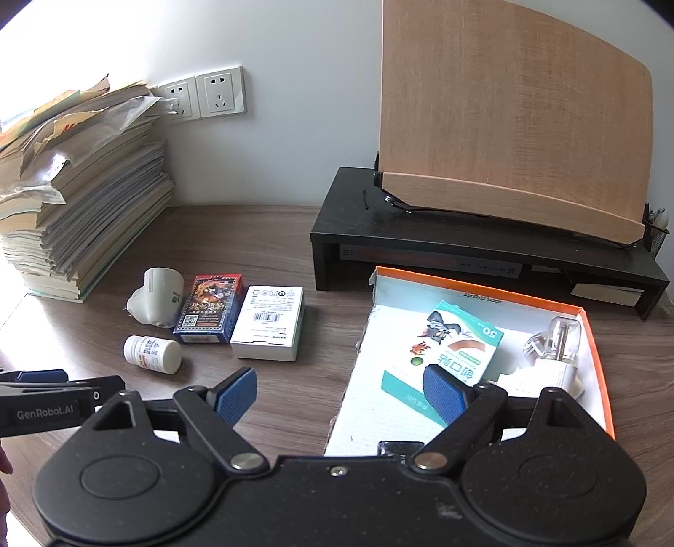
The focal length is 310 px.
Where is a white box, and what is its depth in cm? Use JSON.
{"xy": [268, 327], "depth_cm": 28.0}
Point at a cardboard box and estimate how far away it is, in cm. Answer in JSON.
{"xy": [209, 314], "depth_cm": 30.2}
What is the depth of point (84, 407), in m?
0.12
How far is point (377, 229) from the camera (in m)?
0.31
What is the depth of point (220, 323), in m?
0.29
